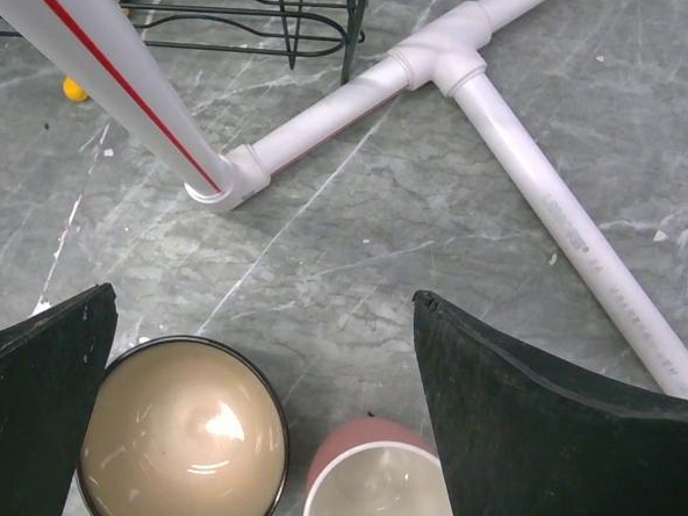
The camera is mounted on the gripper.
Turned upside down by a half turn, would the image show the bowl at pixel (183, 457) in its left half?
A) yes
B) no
B) no
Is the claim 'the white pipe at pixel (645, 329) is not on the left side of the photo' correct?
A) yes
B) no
A) yes
